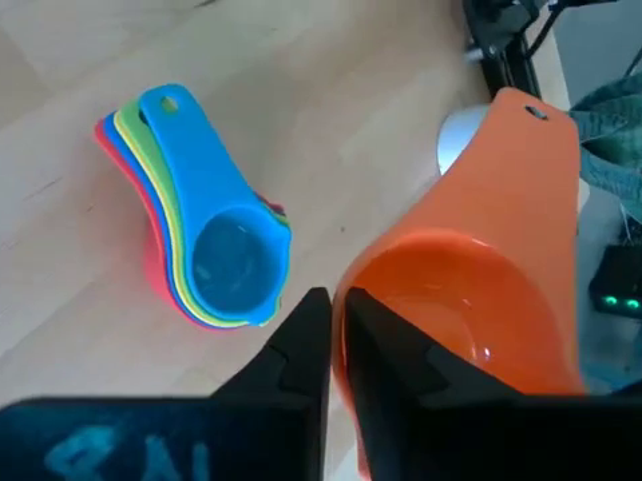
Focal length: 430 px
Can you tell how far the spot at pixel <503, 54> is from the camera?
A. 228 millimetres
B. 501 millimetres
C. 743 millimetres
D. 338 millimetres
B. 501 millimetres
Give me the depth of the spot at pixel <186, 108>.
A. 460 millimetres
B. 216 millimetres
B. 216 millimetres
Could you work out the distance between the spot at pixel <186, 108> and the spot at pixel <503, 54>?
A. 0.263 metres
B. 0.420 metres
B. 0.420 metres
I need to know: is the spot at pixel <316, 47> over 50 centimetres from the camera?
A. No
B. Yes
A. No
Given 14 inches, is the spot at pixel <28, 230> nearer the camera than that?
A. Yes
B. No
A. Yes
